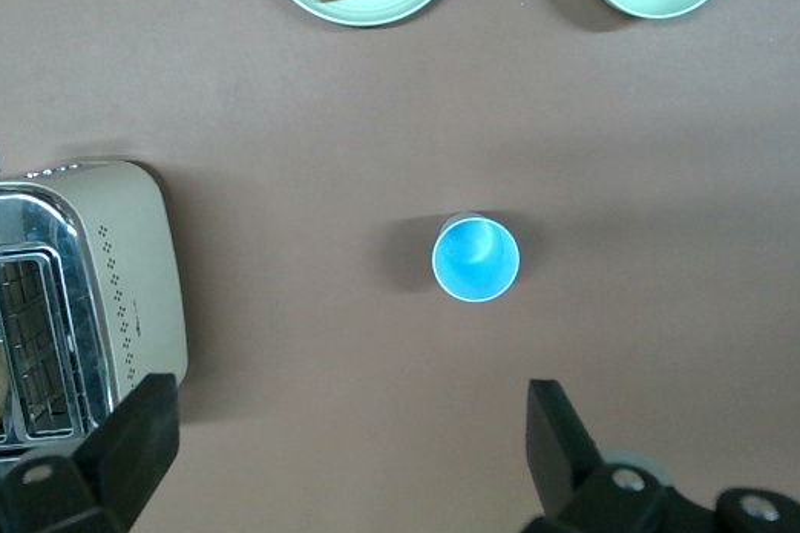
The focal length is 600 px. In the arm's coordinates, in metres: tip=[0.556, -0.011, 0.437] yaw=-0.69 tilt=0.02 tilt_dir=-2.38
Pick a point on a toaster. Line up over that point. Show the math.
Toaster: pixel (65, 256)
Going straight down, the gripper lands at: (382, 201)
Error right in the picture ≈ -0.229 m
Error up in the picture ≈ -0.014 m
Picture right, in the arm's axes = (cos(yaw), sin(yaw)) = (cos(-0.69), sin(-0.69)) = (0.771, -0.637)
Picture up, in the arm's axes = (-sin(yaw), cos(yaw)) = (0.637, 0.771)
Move = error right × picture right + error up × picture up = -0.229 × (0.771, -0.637) + (-0.014) × (0.637, 0.771) = (-0.185, 0.135) m
New position = tip + move = (0.556, -0.011) + (-0.185, 0.135) = (0.371, 0.124) m
Length of the move = √((-0.185)² + 0.135²) = 0.229 m
Lined up before the move (within 0.02 m)? 0.229 ≥ 0.02, so no
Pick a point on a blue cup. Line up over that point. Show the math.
Blue cup: pixel (475, 253)
Going straight down, the gripper lands at: (382, 201)
Error right in the picture ≈ 0.094 m
Error up in the picture ≈ -0.054 m
Picture right, in the arm's axes = (cos(yaw), sin(yaw)) = (cos(-0.69), sin(-0.69)) = (0.771, -0.637)
Picture up, in the arm's axes = (-sin(yaw), cos(yaw)) = (0.637, 0.771)
Move = error right × picture right + error up × picture up = 0.094 × (0.771, -0.637) + (-0.054) × (0.637, 0.771) = (0.038, -0.102) m
New position = tip + move = (0.556, -0.011) + (0.038, -0.102) = (0.594, -0.113) m
Length of the move = √(0.038² + (-0.102)²) = 0.109 m
Lined up before the move (within 0.02 m)? 0.109 ≥ 0.02, so no
